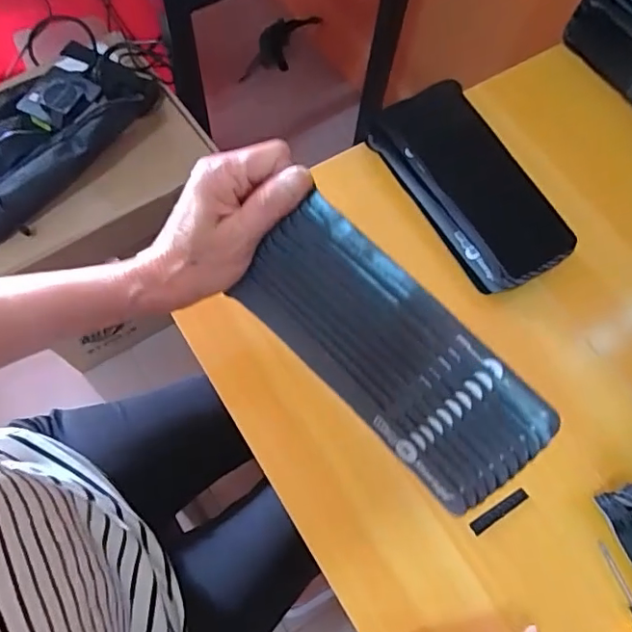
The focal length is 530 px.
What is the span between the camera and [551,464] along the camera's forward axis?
1.438ft

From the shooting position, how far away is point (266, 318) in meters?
0.317

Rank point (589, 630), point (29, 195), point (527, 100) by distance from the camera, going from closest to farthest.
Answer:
point (589, 630) < point (527, 100) < point (29, 195)

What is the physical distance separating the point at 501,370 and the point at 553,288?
0.849ft

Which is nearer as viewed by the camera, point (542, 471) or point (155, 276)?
point (155, 276)

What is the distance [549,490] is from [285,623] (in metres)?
0.572

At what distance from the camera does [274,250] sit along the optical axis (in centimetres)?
30.6

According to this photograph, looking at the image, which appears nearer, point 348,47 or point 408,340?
point 408,340

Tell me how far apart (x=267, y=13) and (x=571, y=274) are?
3.362 ft

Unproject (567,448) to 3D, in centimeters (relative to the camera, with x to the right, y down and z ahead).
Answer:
(20.9, 11.0, 44.5)

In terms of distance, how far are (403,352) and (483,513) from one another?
0.201 metres

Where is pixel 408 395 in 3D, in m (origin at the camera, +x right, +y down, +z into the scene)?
(0.050, 0.043, 0.288)

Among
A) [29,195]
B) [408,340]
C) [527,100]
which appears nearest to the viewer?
[408,340]

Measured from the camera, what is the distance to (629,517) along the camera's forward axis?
393 millimetres

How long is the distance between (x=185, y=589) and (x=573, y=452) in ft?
1.168

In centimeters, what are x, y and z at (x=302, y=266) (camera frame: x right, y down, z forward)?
(-0.8, -2.8, 30.5)

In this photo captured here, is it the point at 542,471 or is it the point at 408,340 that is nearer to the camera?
the point at 408,340

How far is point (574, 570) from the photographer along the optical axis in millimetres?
406

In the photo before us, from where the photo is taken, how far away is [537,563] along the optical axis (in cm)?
40.6

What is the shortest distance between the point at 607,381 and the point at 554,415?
237mm

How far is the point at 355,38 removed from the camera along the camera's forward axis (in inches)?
48.42

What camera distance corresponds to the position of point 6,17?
848 millimetres

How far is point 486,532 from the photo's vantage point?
414 millimetres
